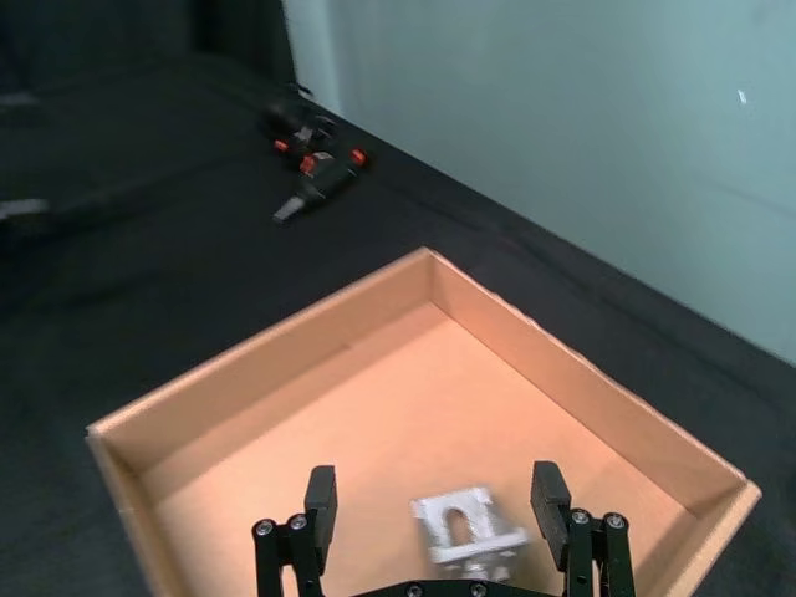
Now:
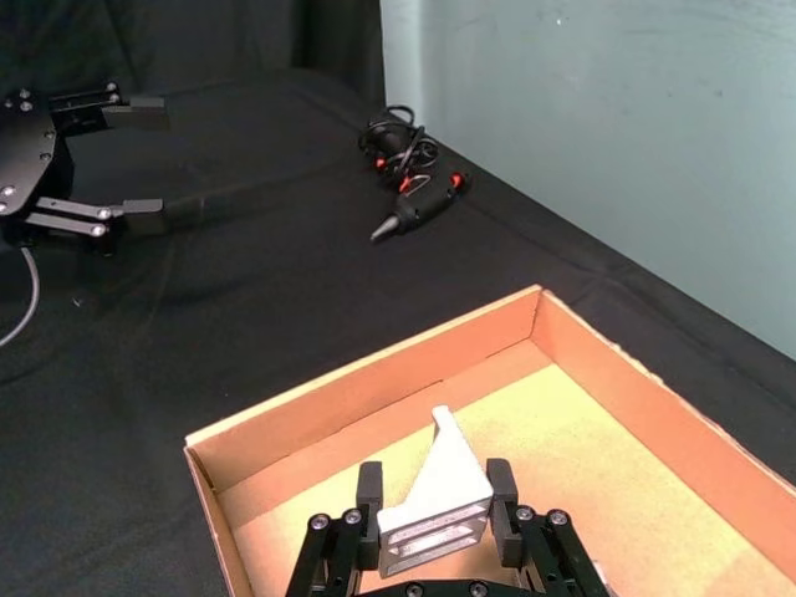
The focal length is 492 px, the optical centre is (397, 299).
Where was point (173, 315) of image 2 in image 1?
[81, 314]
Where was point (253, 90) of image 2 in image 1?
[151, 78]
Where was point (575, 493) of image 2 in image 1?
[470, 431]
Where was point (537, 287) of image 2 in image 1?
[426, 250]
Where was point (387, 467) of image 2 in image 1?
[299, 430]
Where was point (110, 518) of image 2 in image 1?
[28, 514]
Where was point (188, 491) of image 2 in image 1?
[107, 478]
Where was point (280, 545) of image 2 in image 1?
[200, 515]
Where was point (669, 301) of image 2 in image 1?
[556, 252]
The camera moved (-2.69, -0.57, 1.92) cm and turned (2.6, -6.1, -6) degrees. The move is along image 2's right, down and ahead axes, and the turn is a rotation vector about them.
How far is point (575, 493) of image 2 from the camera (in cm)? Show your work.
Match in image 1: (470, 431)
Lens distortion: small
With the camera's turn undone = (470, 431) rotated by (-2.6, 6.1, 6) degrees = (510, 468)
Disparity in x = 510 - 575 = -65 px
Pixels from centre = 510 - 397 = 113 px
Depth = (focal length * move right - pixels from centre * move ahead) / disparity = (492 * (-2.69) - 113 * 1.92) / (-65) = (-1323.48 - 216.96) / (-65) = -1540.44 / (-65) = 23.7 cm
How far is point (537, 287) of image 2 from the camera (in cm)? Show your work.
Match in image 1: (426, 250)
Lens distortion: small
With the camera's turn undone = (426, 250) rotated by (-2.6, 6.1, 6) degrees = (483, 278)
Disparity in x = 483 - 537 = -54 px
Pixels from centre = 483 - 397 = 86 px
Depth = (focal length * move right - pixels from centre * move ahead) / disparity = (492 * (-2.69) - 86 * 1.92) / (-54) = (-1323.48 - 165.12) / (-54) = -1488.6 / (-54) = 27.6 cm
